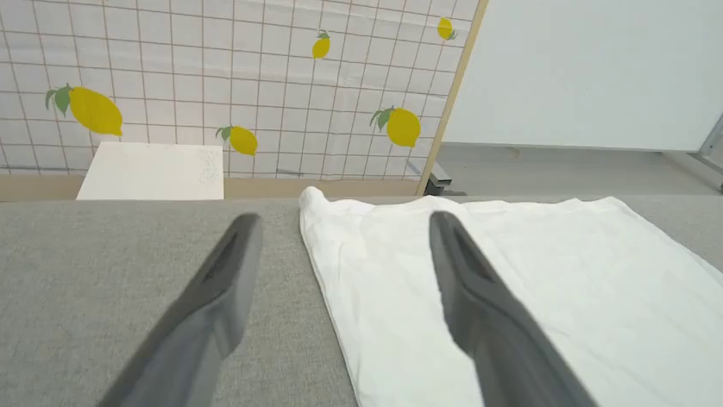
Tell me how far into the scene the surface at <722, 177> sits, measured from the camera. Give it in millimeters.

1539 millimetres.

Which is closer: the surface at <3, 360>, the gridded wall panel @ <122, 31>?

The surface at <3, 360>.

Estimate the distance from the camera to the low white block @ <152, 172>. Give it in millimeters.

713 millimetres.

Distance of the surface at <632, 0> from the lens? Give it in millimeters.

1097 millimetres.

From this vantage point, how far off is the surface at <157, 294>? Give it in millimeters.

253 millimetres.

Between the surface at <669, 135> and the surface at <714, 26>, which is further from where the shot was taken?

The surface at <669, 135>.

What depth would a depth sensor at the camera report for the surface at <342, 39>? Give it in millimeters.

767 millimetres.

